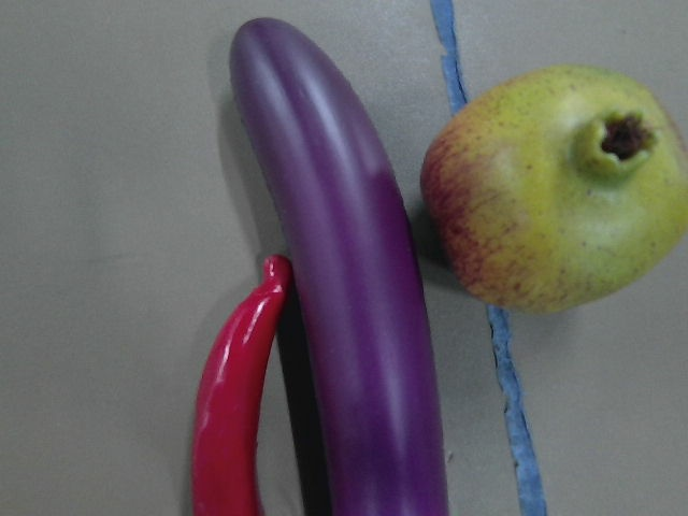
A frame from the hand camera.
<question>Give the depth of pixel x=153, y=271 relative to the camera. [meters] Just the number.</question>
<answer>0.182</answer>
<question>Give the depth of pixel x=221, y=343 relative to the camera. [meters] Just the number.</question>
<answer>0.165</answer>
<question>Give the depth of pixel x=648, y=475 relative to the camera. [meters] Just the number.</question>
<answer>0.188</answer>
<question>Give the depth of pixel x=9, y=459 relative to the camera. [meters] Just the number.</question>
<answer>0.167</answer>
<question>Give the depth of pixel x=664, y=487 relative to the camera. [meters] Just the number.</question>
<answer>0.188</answer>
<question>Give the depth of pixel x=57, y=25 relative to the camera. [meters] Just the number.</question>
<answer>0.192</answer>
